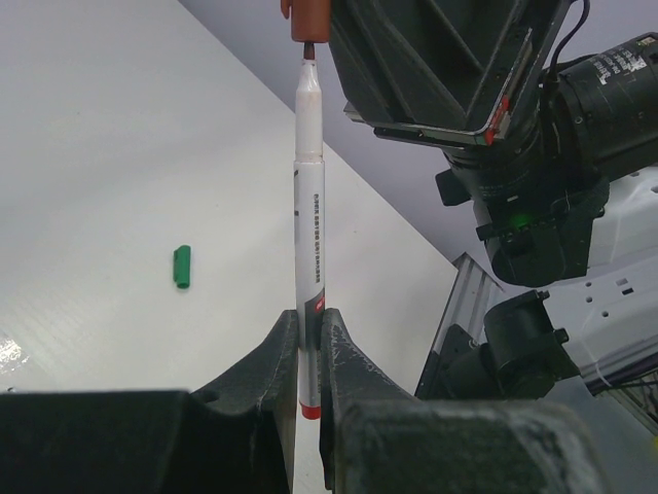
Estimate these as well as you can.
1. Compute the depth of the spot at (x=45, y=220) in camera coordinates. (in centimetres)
31.4 cm.
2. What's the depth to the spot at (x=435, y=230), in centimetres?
70.3 cm.
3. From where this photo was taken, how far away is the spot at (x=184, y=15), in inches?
25.8 in.
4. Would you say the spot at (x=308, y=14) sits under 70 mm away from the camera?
No.
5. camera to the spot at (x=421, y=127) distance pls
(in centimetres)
16.5 cm.
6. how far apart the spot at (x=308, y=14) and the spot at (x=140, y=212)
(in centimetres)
31.5 cm.
